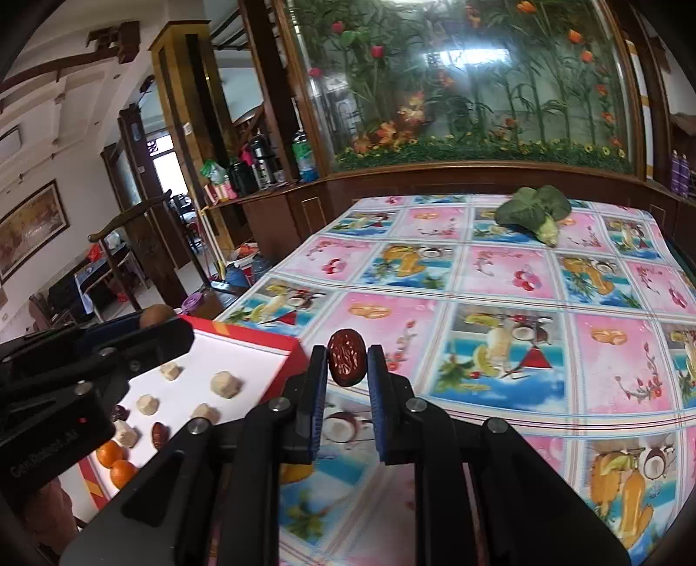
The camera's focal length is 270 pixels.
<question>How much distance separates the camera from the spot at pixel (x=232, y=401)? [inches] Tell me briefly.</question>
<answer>8.7 inches, roughly.</answer>
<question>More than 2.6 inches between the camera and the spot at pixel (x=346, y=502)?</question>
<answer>yes</answer>
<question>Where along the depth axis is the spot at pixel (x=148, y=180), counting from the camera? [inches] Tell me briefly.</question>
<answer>102.4 inches.</answer>
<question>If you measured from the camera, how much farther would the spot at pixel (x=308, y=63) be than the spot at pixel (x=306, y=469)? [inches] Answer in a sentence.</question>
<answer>That's about 37.2 inches.</answer>
